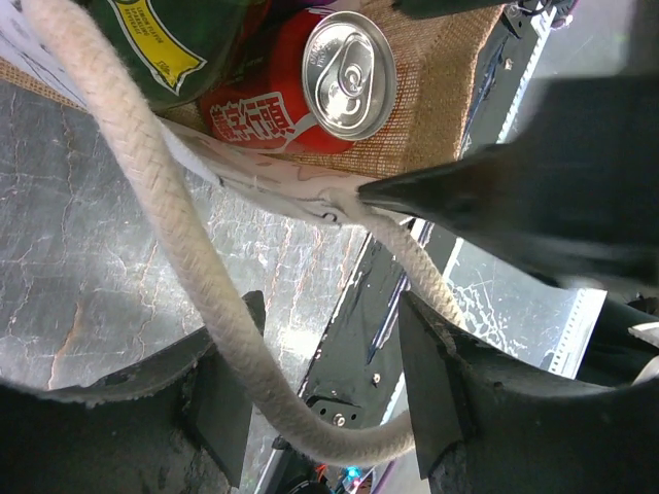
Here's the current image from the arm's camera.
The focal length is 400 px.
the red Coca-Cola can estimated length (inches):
4
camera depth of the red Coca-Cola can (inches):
7
